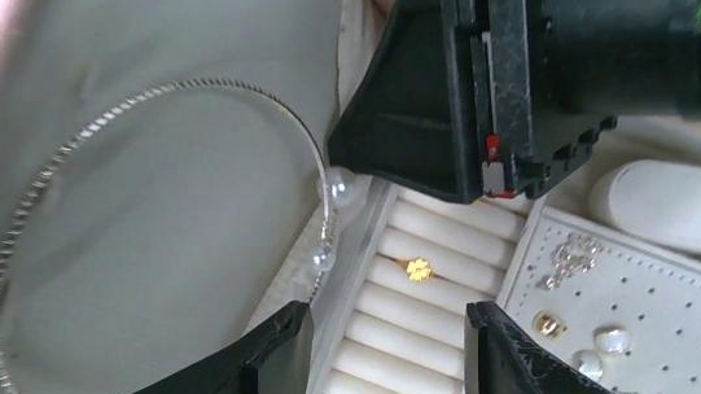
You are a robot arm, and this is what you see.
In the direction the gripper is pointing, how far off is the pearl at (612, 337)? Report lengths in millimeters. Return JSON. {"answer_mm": 41}
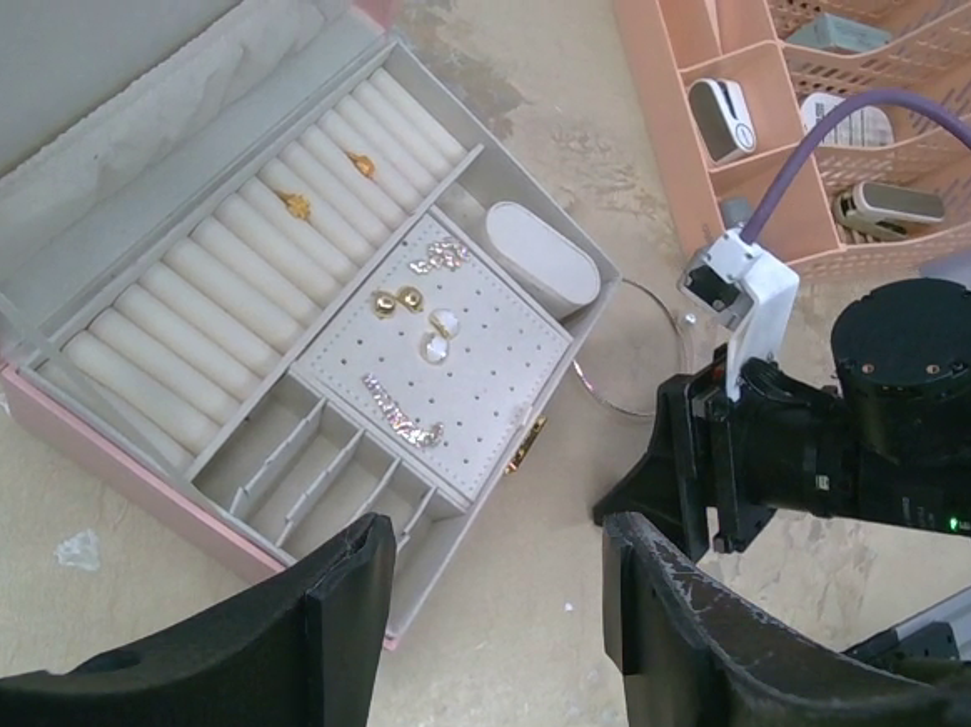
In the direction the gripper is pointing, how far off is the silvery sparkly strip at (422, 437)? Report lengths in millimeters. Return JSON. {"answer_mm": 118}
